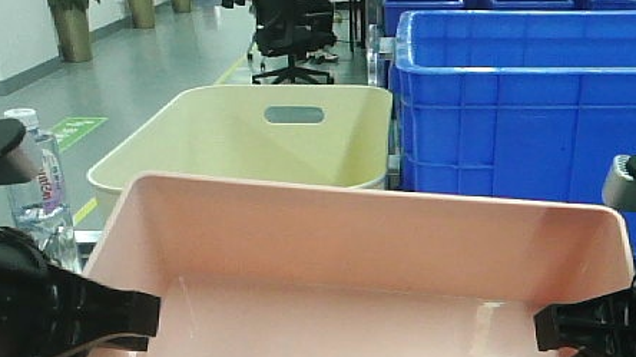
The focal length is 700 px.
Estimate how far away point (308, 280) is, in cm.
52.5
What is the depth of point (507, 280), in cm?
51.5
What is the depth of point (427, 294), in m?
0.528
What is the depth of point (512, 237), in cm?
48.2
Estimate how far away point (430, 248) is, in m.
0.496
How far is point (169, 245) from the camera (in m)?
0.498
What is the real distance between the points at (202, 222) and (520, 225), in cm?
21.6
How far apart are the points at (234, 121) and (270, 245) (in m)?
0.454
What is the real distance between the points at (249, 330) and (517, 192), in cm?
24.9
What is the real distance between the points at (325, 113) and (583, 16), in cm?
33.3
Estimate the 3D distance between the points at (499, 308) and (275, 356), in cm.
16.7
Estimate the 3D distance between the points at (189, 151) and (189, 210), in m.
0.416
